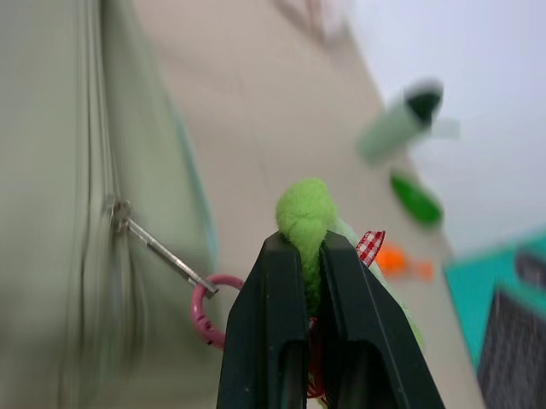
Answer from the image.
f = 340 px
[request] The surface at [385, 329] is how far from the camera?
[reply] 6.2 centimeters
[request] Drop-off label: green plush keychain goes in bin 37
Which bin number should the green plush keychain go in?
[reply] It should go in bin 37.
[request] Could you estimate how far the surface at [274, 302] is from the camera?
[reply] 6.4 centimeters
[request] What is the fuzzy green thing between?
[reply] The two black gripper fingers
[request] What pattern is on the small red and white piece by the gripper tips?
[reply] It has a checked pattern.
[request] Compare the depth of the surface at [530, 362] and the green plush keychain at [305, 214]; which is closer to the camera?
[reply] the green plush keychain at [305, 214]
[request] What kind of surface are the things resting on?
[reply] They are on a plain beige surface.
